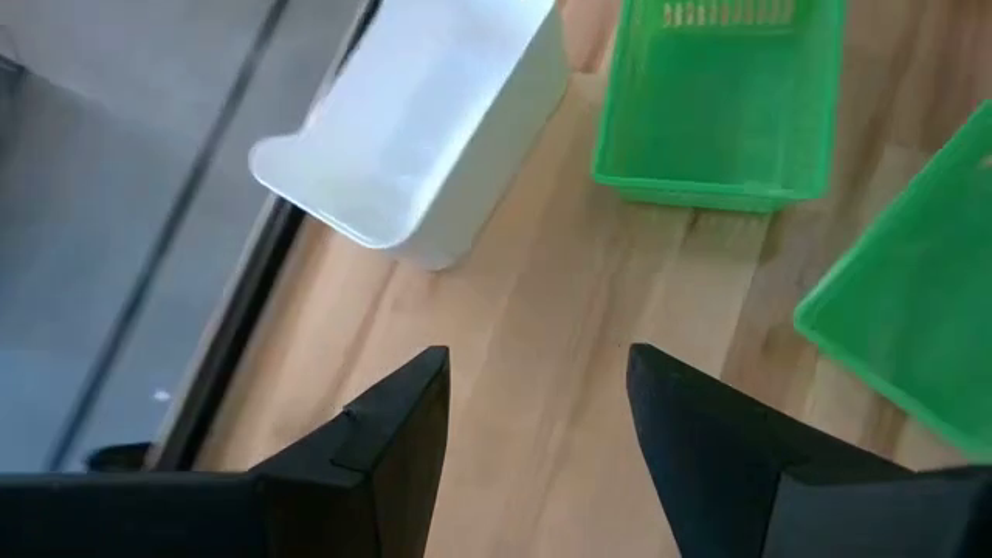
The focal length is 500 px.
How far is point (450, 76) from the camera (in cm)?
39.2
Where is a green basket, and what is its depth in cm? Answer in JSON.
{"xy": [721, 95], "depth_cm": 32.0}
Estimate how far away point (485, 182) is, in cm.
31.8
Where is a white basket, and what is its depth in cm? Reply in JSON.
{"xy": [397, 163], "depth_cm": 38.8}
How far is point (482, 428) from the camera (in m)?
0.317
